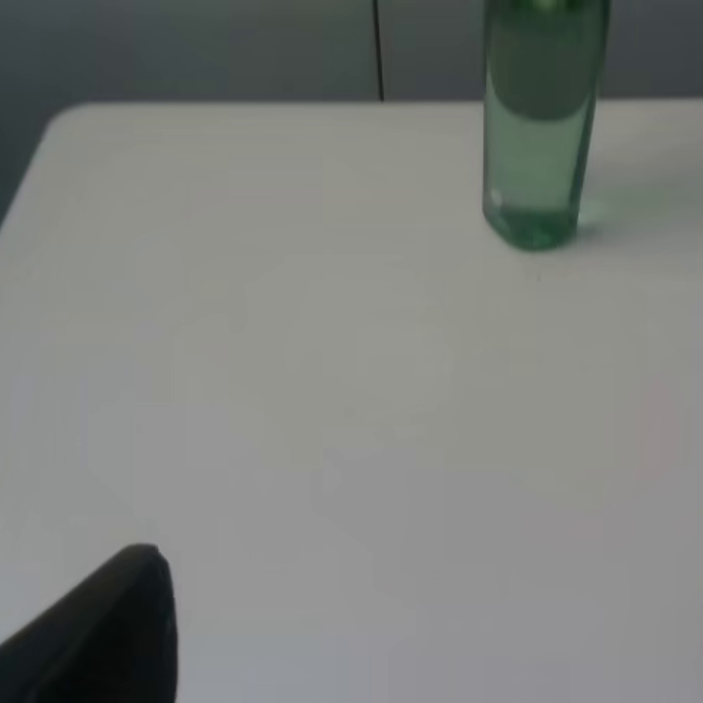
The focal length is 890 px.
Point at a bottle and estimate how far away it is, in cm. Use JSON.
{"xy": [544, 44], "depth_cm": 46.5}
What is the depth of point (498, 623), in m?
0.41
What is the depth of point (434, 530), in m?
0.45
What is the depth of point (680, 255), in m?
0.58
